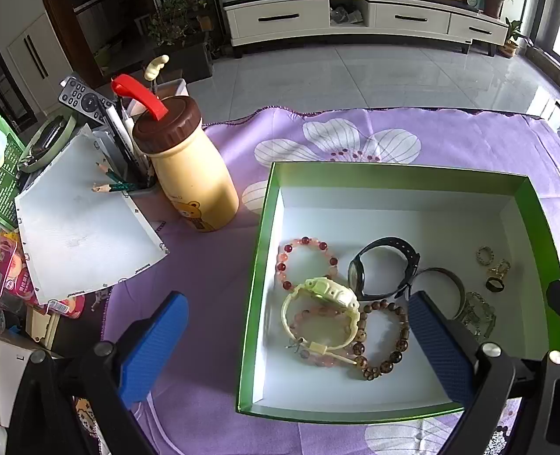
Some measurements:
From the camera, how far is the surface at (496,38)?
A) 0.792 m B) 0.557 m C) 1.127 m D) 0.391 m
C)
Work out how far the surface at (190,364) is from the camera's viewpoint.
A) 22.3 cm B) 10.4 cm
A)
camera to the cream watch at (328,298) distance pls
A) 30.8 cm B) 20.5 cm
B)
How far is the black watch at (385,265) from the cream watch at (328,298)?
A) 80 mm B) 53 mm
A)
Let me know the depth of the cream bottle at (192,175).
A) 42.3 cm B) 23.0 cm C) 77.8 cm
B)
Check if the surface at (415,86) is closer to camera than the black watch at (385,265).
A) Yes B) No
B)
